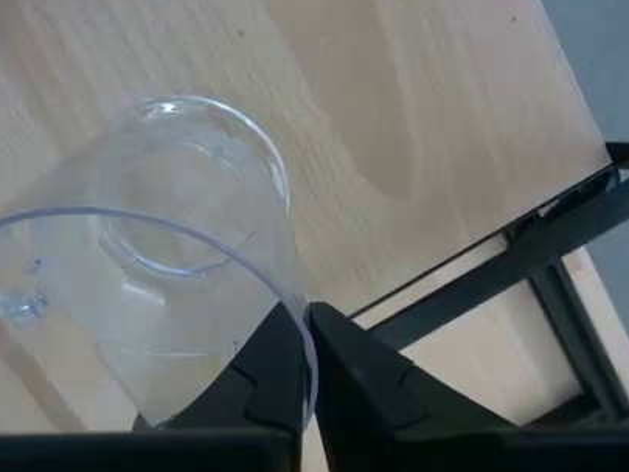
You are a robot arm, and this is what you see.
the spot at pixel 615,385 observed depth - 342 mm.
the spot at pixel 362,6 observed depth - 168 mm.
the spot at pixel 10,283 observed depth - 175 mm.
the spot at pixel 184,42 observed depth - 164 mm.
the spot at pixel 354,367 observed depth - 78 mm.
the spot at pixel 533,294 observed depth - 349 mm.
